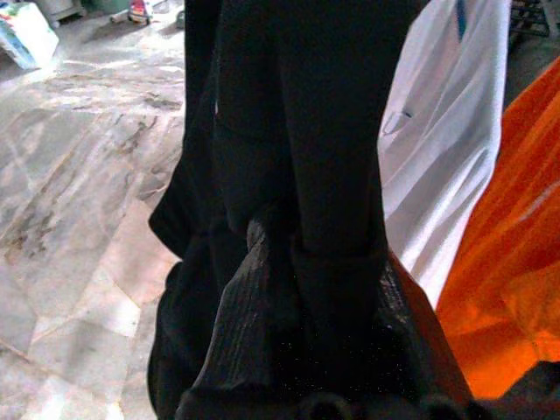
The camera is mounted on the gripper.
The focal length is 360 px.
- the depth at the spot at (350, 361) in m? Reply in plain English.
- The spot at (350, 361) has a depth from the camera of 0.062 m.
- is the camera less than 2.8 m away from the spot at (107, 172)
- Yep.
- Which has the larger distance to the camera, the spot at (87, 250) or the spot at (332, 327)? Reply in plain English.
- Seen from the camera, of the spot at (87, 250) and the spot at (332, 327) the further one is the spot at (87, 250).
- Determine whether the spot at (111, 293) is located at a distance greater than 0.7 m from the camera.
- Yep.
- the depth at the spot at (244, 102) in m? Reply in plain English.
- The photo places the spot at (244, 102) at a depth of 0.087 m.
